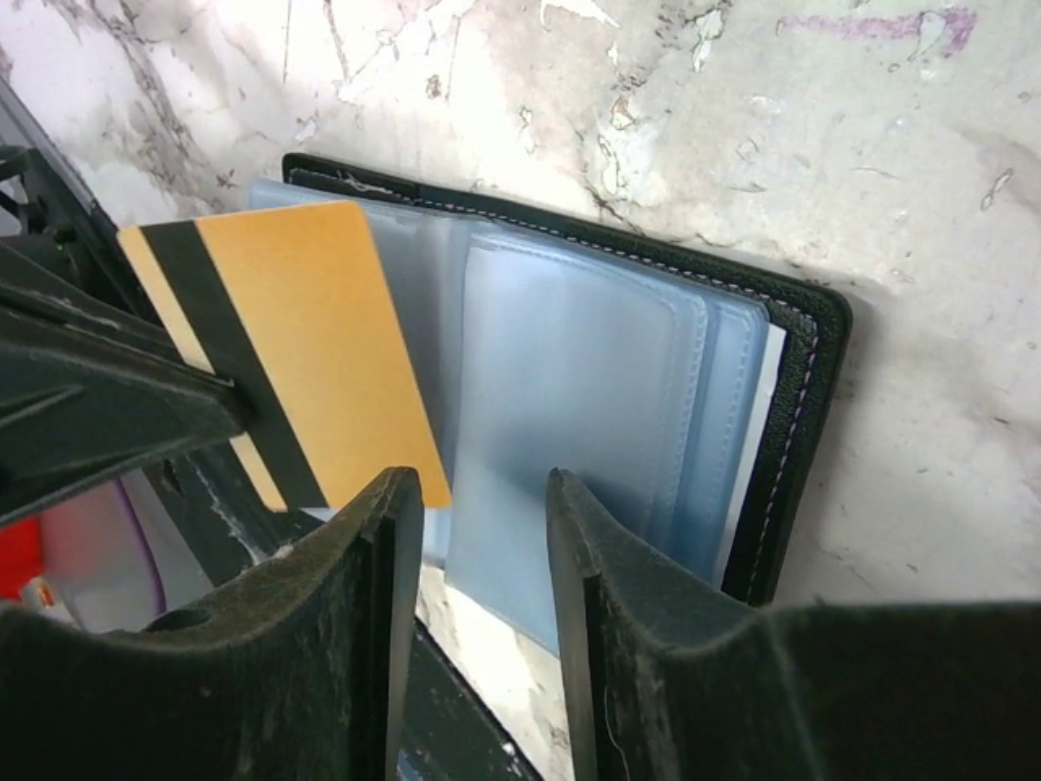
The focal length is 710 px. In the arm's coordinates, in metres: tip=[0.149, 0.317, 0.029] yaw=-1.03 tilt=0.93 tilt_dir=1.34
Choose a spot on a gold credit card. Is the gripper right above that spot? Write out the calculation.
Gold credit card: pixel (262, 280)
Spot straight below the gripper: (522, 468)
Error right in the picture ≈ -0.038 m
Error up in the picture ≈ 0.042 m
Picture right, in the arm's axes = (cos(yaw), sin(yaw)) = (cos(-1.03), sin(-1.03)) = (0.515, -0.857)
Picture up, in the arm's axes = (-sin(yaw), cos(yaw)) = (0.857, 0.515)
Move = error right * picture right + error up * picture up = -0.038 * (0.515, -0.857) + 0.042 * (0.857, 0.515) = (0.016, 0.054) m
Target = tip + move = (0.149, 0.317) + (0.016, 0.054) = (0.165, 0.371) m
Length of the move = sqrt(0.016^2 + 0.054^2) = 0.056 m
Lined up (within 0.02 m)? 0.056 >= 0.02, so no
